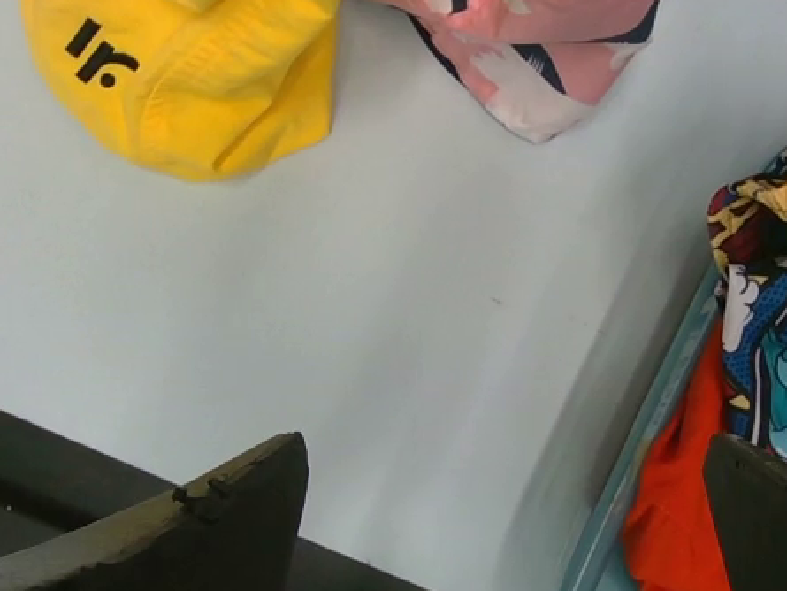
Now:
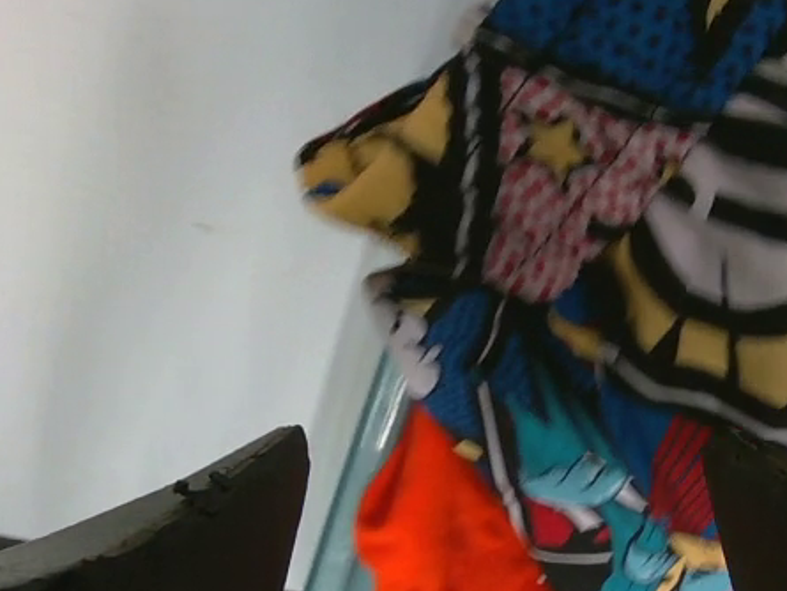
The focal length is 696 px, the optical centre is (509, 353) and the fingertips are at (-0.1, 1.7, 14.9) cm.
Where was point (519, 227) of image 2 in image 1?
out of view
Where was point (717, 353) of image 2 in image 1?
out of view
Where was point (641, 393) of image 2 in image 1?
out of view
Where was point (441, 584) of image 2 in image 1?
[694, 527]
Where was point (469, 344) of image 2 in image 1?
[772, 312]
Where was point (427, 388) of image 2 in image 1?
[733, 347]
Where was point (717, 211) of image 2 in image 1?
out of view
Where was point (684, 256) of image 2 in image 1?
out of view
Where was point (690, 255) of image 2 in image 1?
out of view
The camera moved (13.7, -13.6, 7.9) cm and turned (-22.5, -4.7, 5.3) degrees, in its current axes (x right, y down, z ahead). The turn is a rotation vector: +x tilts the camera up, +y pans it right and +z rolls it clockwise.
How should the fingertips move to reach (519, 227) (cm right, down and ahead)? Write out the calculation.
In image 1: out of view, so can't triangulate
Depth by eye ≈ 13.2 cm
Right of the camera = (x - centre x) × depth / focal length = (519 - 509) × 13.2 / 696 = 0.2 cm
Down from the camera = (y - centre y) × depth / focal length = (227 - 353) × 13.2 / 696 = -2.4 cm
Offset = (right, down, depth) - fingertips = (0.2, -2.4, 13.2) - (-0.1, 1.7, 14.9) = (0.3, -4.1, -1.7) cm
Between the fingers? no
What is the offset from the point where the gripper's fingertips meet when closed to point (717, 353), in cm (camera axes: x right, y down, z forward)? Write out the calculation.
In image 1: out of view, so can't triangulate
Depth by eye ≈ 14.7 cm
Right of the camera = (x - centre x) × depth / focal length = (717 - 509) × 14.7 / 696 = 4.4 cm
Down from the camera = (y - centre y) × depth / focal length = (353 - 353) × 14.7 / 696 = 0.0 cm
Offset = (right, down, depth) - fingertips = (4.4, 0.0, 14.7) - (-0.1, 1.7, 14.9) = (4.5, -1.7, -0.2) cm
Between the fingers? maybe
